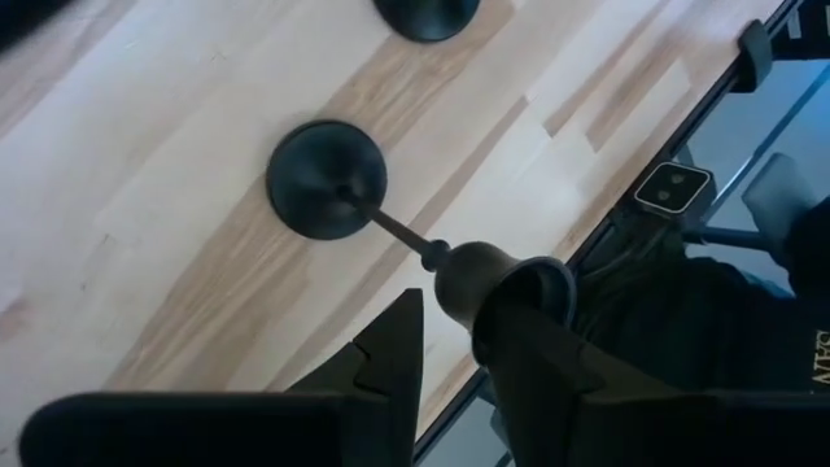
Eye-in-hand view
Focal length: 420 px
How far in front of the end effector tip, along its axis, is the black candle stick holder at (428, 20)?
A. 1.5 inches
B. 6.4 inches
C. 12.9 inches
D. 3.1 inches
B.
Relative to my fingertips, how far to the side is the black candle stick holder at (428, 20)?
0.2 inches to the left
Give the up/down error between the gripper's forward axis and the black candle stick holder at (428, 20), measured in the wrist camera view.
A. 3.5 inches down
B. 3.5 inches up
B.
